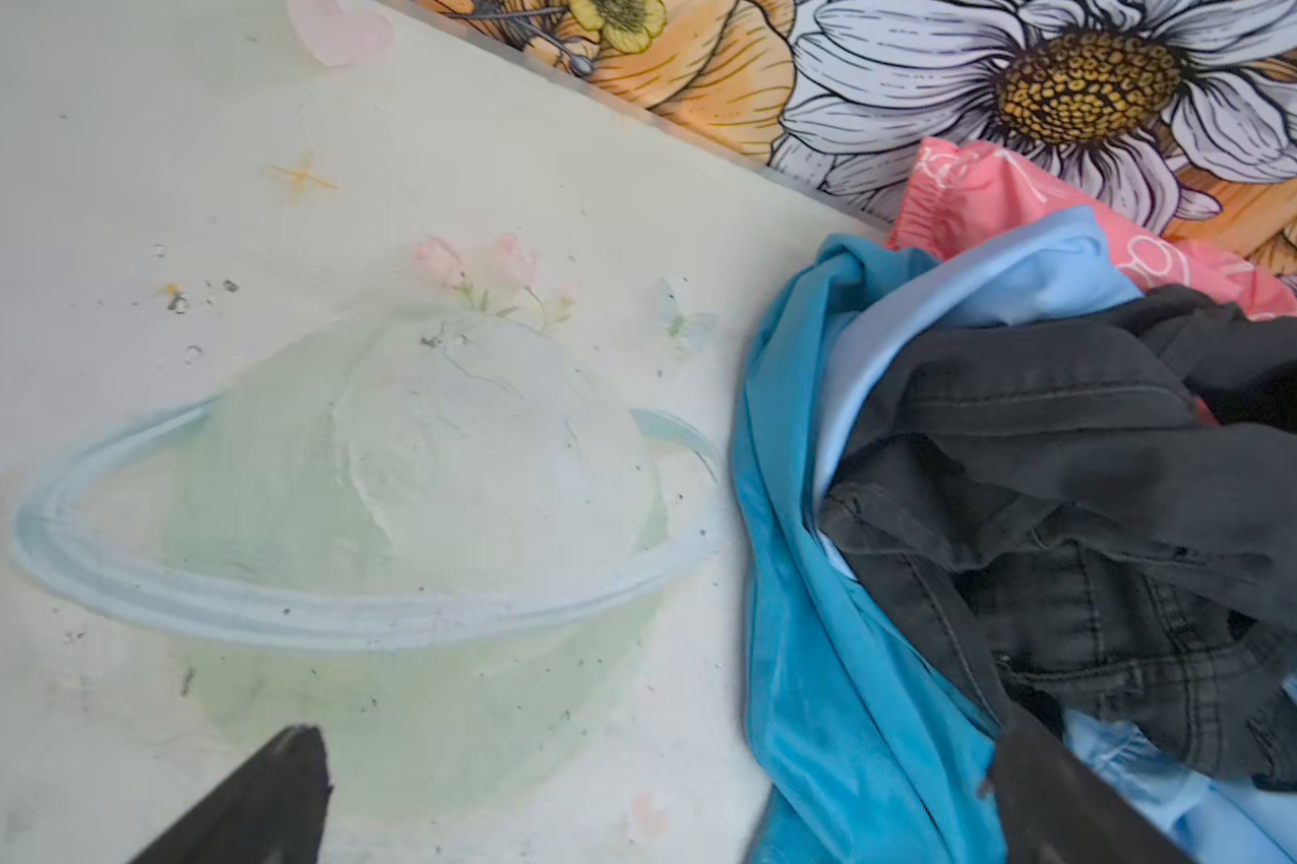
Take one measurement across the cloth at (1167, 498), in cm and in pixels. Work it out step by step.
Real size ≈ 19.1 cm
Endpoints: (1107, 720), (1221, 305)
Size in the image = √((1221 − 1107)² + (720 − 305)²) = 430 px
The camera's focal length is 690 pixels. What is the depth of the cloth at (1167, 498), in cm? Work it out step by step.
Distance = focal length × real size ÷ size in the image = 690 × 19.1 ÷ 430 = 30.6 cm
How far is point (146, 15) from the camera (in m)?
0.32
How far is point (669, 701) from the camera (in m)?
0.29
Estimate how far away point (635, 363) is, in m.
0.35
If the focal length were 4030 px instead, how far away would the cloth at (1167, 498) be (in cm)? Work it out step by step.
Distance = focal length × real size ÷ size in the image = 4030 × 19.1 ÷ 430 = 179.0 cm
